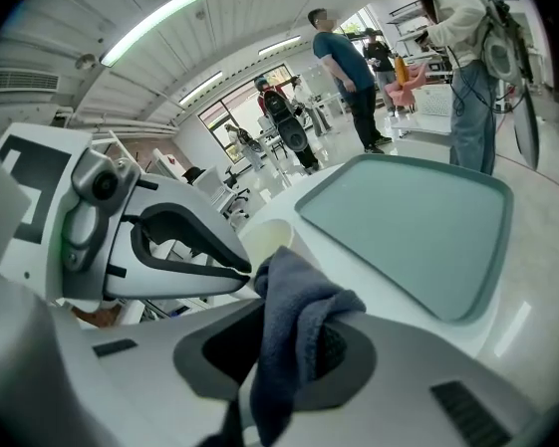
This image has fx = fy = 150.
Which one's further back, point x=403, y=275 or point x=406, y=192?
point x=406, y=192
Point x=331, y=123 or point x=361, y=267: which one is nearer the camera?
point x=361, y=267
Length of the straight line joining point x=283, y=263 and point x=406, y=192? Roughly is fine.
around 24cm
